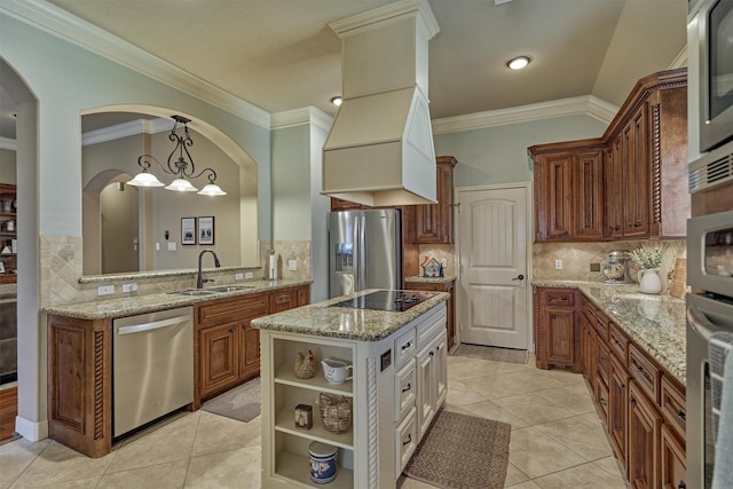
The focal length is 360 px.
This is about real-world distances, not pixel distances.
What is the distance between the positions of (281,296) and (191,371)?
122cm

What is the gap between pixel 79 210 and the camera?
2.74 meters

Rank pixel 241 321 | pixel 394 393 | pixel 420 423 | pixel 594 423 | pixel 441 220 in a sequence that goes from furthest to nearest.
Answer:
pixel 441 220 → pixel 241 321 → pixel 594 423 → pixel 420 423 → pixel 394 393

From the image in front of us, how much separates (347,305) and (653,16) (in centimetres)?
287

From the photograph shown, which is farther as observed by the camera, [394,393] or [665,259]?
[665,259]

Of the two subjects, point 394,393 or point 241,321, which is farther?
point 241,321

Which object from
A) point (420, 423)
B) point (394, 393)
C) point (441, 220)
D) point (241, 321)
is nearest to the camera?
point (394, 393)

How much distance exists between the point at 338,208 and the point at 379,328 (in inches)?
128

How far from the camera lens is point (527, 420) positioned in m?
2.76

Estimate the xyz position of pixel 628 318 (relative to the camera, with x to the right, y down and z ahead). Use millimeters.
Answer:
(1499, 426, 2072)

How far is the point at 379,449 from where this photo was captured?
1748 millimetres

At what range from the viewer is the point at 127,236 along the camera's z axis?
20.4ft

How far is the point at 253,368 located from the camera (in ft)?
11.8

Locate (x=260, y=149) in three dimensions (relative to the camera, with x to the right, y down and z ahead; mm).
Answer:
(-1340, -1202, 4574)

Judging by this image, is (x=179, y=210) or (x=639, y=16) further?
(x=179, y=210)

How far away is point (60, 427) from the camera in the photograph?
248 centimetres

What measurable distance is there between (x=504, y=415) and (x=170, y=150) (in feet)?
17.4

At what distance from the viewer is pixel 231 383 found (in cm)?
335

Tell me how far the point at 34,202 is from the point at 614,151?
4839 millimetres

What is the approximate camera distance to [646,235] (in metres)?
2.65

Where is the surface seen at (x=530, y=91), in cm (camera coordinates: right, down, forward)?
(179, -167, 394)

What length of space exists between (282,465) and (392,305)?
113 cm

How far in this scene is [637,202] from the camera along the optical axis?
2846 mm
